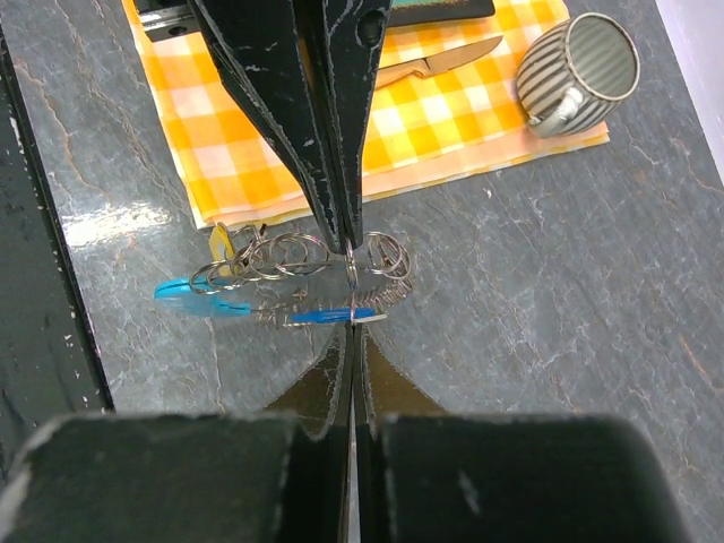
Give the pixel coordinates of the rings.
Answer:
[294, 255]

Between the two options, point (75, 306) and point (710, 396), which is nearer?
point (75, 306)

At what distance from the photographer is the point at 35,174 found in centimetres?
29.9

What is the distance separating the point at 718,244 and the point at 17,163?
704 mm

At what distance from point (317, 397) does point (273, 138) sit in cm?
10.4

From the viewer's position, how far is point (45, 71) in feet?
1.017

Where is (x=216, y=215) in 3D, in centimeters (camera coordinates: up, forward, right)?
(4.1, 31.8, -10.3)

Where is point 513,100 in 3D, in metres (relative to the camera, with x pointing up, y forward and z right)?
(0.175, 0.446, 0.155)

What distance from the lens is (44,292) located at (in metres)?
0.289

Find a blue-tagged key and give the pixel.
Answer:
(324, 317)

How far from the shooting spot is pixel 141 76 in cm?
33.1

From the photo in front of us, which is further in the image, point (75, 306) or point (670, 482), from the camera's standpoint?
point (670, 482)

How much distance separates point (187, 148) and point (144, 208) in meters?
0.054

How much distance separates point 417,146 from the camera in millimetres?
399

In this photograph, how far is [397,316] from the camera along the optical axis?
0.372 meters

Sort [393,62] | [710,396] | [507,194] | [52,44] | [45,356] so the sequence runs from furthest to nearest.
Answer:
[710,396] → [507,194] → [393,62] → [52,44] → [45,356]

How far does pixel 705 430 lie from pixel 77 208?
2.070 feet

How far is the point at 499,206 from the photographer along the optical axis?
0.425 metres

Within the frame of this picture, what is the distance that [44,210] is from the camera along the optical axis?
0.973ft
